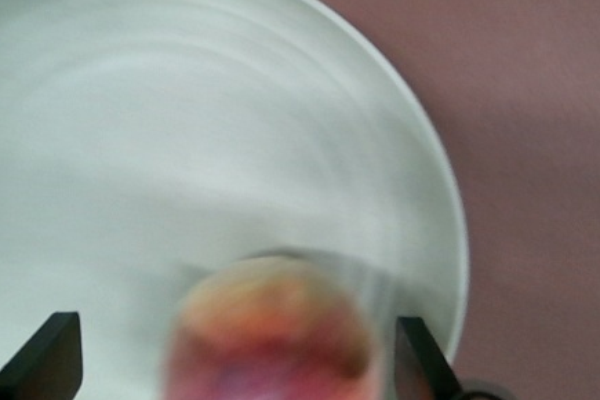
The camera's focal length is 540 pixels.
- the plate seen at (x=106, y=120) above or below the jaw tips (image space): above
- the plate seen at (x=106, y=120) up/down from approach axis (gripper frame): up by 6.0 centimeters
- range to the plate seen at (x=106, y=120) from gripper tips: 9.0 centimeters
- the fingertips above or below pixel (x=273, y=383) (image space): above
